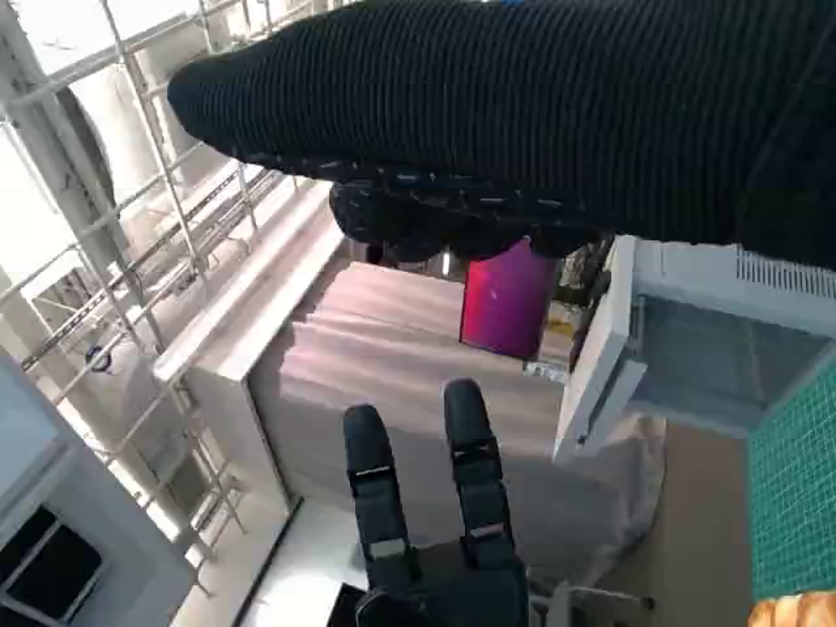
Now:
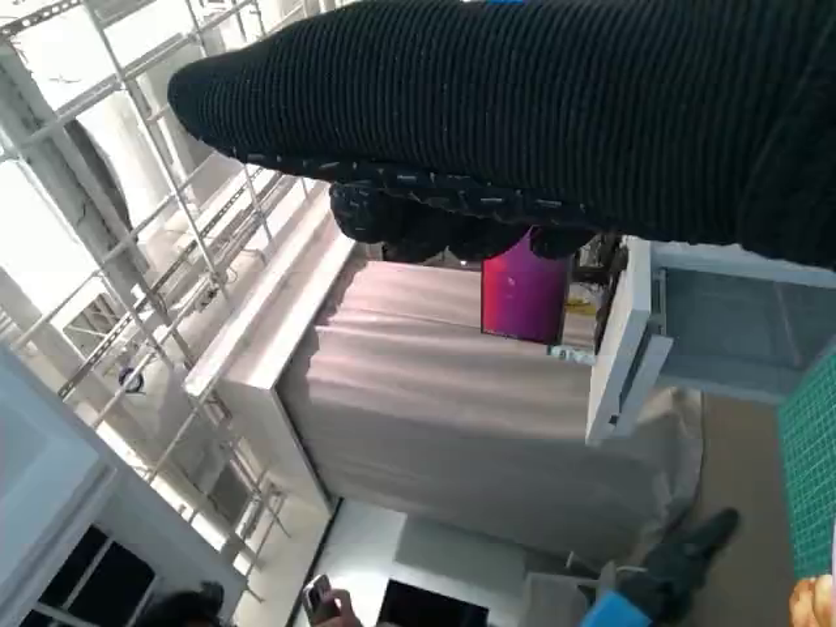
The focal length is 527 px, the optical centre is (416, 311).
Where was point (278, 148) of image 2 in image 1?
on the gripper
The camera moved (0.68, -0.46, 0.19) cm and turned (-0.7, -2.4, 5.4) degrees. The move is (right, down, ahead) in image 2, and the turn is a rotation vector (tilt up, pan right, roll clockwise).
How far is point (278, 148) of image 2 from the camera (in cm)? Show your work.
Same point in image 1: it moves with the camera, so can't triangulate
Estimated depth ≈ 7.8 cm
